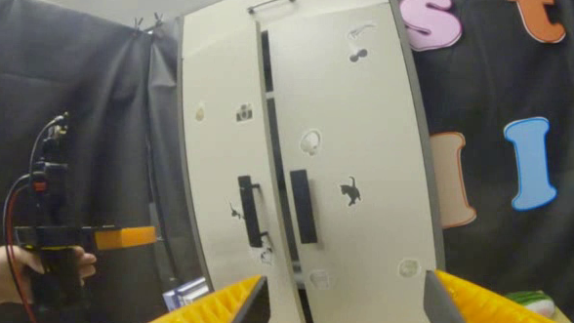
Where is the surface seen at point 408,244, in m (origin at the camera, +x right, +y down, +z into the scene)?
(0.207, 0.168, 0.499)

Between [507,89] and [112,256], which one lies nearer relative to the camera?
[507,89]

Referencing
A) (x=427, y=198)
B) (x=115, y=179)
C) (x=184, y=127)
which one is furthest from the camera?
(x=115, y=179)

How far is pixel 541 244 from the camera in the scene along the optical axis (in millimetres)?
717

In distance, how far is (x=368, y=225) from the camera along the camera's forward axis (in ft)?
1.680

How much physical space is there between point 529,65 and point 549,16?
0.848ft

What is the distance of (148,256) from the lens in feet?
3.597

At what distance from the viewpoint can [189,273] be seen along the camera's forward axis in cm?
109.3

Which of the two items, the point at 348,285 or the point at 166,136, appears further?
the point at 166,136

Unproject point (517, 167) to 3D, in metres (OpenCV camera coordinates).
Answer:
(0.676, 0.028, 0.742)

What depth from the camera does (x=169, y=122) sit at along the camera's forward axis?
114.4 centimetres

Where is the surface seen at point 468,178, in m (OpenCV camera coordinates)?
(0.523, 0.060, 0.800)

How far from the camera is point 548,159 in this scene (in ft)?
2.297

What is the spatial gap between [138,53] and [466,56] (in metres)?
1.214

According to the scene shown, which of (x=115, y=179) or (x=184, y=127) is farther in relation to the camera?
(x=115, y=179)

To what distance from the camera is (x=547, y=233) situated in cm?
70.7

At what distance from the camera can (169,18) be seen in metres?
1.190

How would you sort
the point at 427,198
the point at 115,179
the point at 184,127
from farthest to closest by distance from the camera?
1. the point at 115,179
2. the point at 184,127
3. the point at 427,198

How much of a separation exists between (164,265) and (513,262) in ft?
4.107

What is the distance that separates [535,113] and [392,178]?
62.5cm

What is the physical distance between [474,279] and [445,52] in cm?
83.3

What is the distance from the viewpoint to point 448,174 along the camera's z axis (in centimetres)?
81.9

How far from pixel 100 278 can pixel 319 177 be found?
1.125 meters
